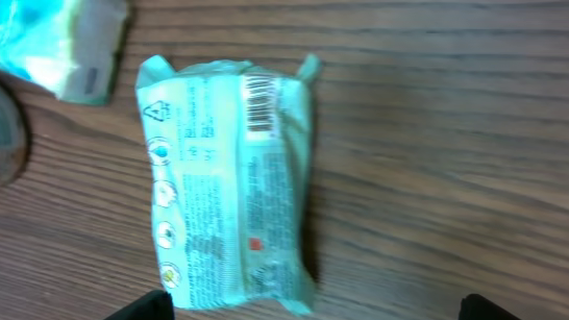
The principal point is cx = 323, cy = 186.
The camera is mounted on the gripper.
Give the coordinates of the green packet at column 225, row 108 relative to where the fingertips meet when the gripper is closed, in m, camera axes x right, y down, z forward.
[-0.040, -0.067, 0.044]
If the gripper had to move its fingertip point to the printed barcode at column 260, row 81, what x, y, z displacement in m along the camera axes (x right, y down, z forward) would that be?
[-0.026, -0.077, 0.043]
